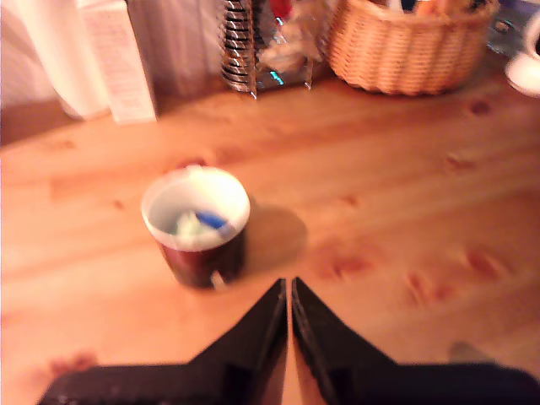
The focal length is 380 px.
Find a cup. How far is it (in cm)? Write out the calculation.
Pixel: (213, 255)
Endpoints: (160, 248), (248, 199)
Size in pixels = √((248 − 160)² + (248 − 199)²) = 101 px
Physical size ≈ 7.7 cm
Distance = focal length × physical size ÷ size in pixels = 380 × 7.7 ÷ 101 = 29.0 cm
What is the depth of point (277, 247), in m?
0.371
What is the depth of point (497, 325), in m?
0.316
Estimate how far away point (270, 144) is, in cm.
48.2
